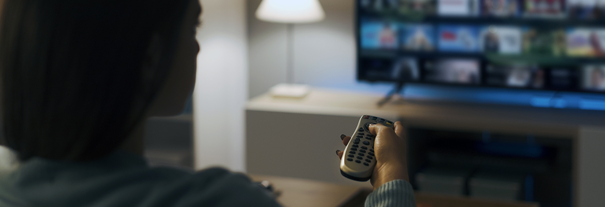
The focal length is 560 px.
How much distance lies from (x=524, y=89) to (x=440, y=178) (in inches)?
20.2

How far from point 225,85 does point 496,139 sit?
4.37 ft

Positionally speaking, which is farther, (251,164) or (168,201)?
(251,164)

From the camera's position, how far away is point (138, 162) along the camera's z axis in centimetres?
48

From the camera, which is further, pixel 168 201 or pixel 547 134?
pixel 547 134

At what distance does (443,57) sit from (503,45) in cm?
25

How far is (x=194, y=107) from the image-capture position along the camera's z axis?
2.59 m

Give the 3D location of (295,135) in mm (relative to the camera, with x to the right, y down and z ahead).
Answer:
(-30, 139, 2420)

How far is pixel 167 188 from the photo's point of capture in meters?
0.44

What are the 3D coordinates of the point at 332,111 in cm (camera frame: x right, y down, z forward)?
(12, 3, 229)

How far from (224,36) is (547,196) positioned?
1696 millimetres

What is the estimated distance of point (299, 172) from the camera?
8.04ft

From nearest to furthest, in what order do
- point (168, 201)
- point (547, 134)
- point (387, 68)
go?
1. point (168, 201)
2. point (547, 134)
3. point (387, 68)

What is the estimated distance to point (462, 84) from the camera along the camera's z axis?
244 cm

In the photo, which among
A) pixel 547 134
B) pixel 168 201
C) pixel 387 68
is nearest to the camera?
pixel 168 201

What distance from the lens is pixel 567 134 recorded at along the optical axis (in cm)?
211

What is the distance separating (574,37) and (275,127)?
1272mm

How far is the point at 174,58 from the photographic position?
0.49m

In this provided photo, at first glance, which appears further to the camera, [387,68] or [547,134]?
[387,68]

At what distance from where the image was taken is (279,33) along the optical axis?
2955mm

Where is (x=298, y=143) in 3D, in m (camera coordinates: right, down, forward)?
(-0.02, 0.17, 2.42)

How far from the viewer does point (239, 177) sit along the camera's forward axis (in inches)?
18.4

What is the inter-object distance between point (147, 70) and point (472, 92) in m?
2.37
